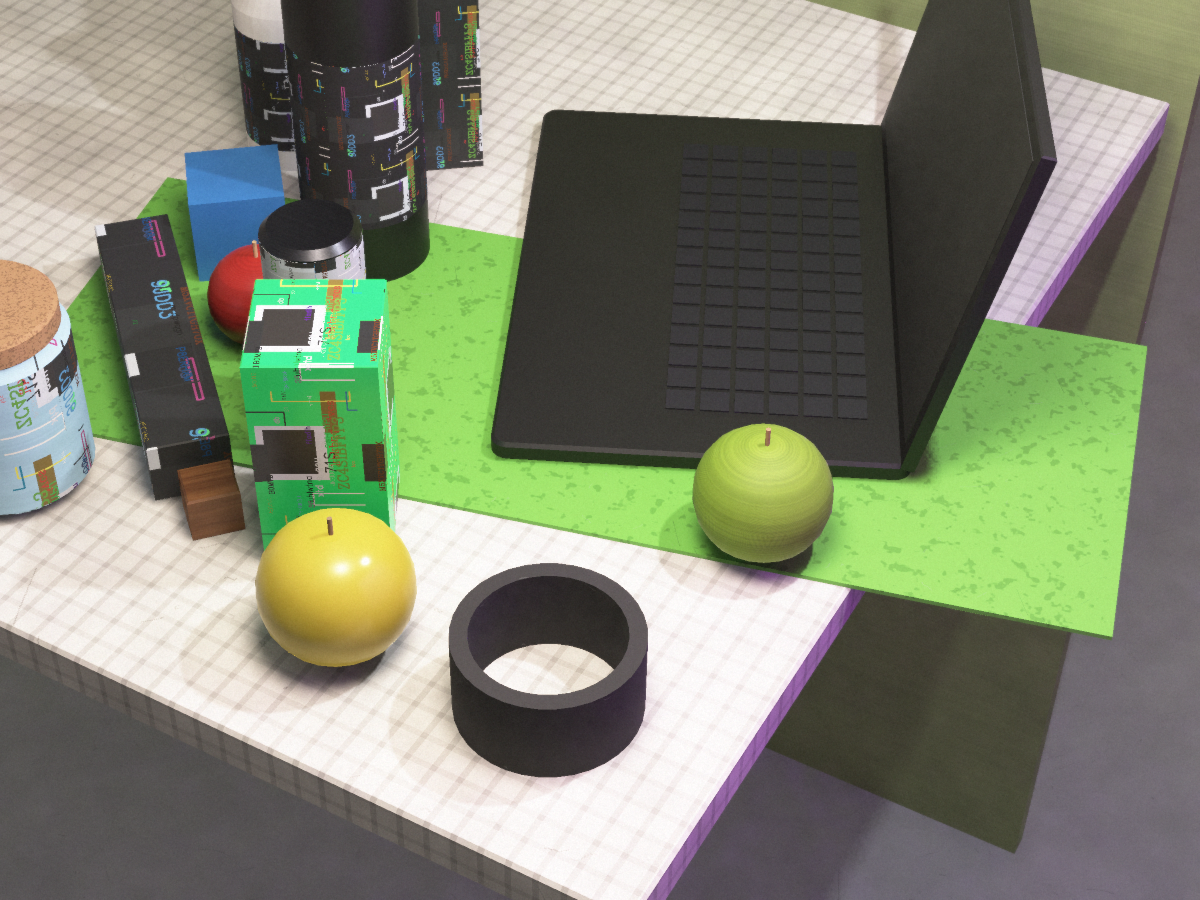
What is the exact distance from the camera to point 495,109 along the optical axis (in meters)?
1.392

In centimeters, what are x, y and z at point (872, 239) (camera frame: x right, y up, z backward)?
(16.6, 12.8, -126.1)

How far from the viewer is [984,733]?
1916 mm

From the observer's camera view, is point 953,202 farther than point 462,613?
Yes

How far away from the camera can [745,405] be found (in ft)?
3.747

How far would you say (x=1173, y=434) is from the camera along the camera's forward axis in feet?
8.063

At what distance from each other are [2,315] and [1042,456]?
1.821 feet

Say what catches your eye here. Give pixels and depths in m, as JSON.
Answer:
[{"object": "block", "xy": [211, 499], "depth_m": 1.064}, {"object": "box", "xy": [320, 400], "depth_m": 0.991}]

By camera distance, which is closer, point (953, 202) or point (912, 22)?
point (953, 202)

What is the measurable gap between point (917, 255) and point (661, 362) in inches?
6.21

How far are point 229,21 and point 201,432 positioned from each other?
49.2cm

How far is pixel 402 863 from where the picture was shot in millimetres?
1978

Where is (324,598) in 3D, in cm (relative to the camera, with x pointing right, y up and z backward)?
(-12.9, -6.9, -96.7)

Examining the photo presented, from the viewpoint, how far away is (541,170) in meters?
1.312

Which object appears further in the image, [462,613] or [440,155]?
[440,155]

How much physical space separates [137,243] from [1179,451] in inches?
61.38

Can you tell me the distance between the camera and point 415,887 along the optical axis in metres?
1.957

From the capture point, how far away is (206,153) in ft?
4.082
